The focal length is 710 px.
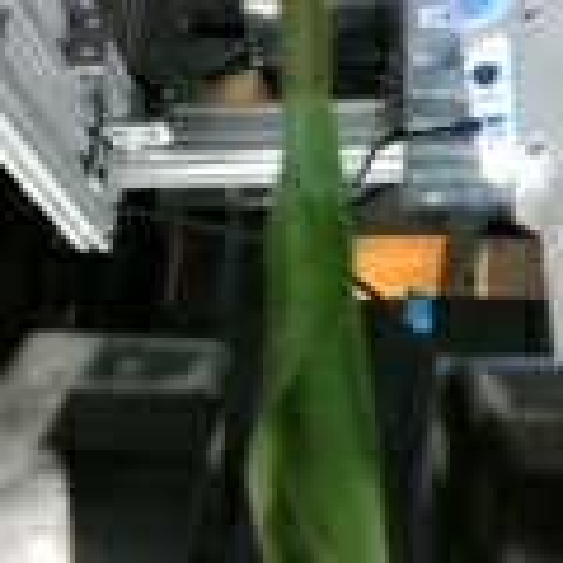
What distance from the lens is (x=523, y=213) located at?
49.7cm

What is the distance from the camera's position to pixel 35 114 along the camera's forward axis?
1.439 ft

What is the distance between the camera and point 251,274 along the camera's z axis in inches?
82.30

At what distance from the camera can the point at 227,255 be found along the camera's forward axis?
188.1cm

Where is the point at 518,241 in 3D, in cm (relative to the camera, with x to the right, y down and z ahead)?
(63.3, -18.4, 211.2)

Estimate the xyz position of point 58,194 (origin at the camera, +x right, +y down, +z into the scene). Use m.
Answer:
(-0.163, -0.072, 0.476)

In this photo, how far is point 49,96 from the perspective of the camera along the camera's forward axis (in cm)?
45.8

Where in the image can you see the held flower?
(311, 354)

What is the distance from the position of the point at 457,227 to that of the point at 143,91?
1.733m

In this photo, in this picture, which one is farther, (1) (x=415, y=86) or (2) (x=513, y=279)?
(2) (x=513, y=279)

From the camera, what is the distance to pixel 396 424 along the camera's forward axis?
1.111 metres

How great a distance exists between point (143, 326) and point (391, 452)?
0.442 m

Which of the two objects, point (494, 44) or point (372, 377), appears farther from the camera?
point (372, 377)

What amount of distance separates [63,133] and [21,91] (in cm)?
5.5

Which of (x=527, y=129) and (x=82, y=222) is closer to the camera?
(x=527, y=129)

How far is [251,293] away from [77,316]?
1.792ft

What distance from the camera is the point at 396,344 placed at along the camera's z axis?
115.2 cm

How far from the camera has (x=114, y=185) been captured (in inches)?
22.28
